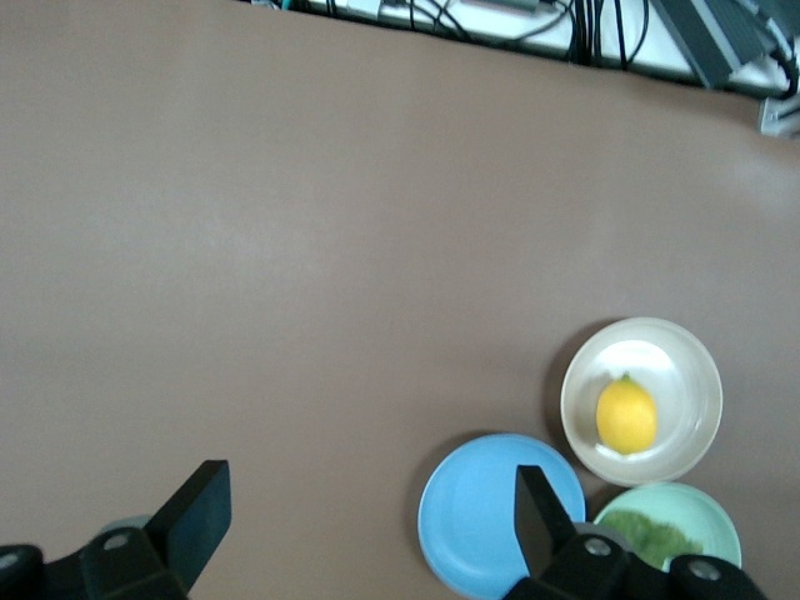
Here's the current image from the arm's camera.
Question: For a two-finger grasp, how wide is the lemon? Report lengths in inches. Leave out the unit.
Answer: 2.6

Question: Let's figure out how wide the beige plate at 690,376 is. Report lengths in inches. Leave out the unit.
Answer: 7.7

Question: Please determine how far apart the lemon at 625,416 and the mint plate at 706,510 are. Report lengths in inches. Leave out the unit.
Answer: 7.0

